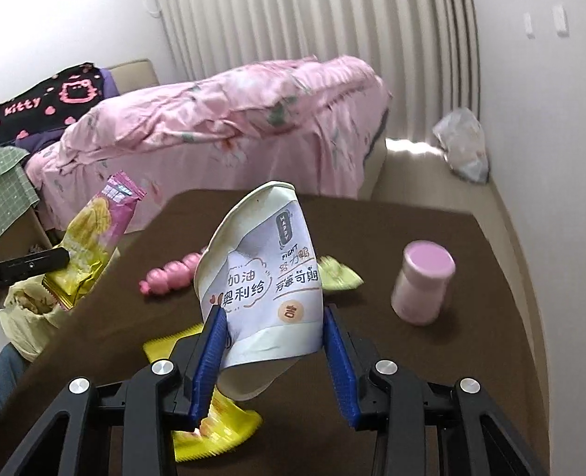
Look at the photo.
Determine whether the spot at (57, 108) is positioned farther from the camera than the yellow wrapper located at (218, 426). yes
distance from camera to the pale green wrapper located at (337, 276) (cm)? 29.4 centimeters
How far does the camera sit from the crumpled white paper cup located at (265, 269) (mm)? 125 millimeters
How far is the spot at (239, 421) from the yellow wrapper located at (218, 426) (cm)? 1.7 centimeters
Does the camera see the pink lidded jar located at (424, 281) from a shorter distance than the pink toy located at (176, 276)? yes
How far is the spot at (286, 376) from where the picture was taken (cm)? 22.6 centimeters
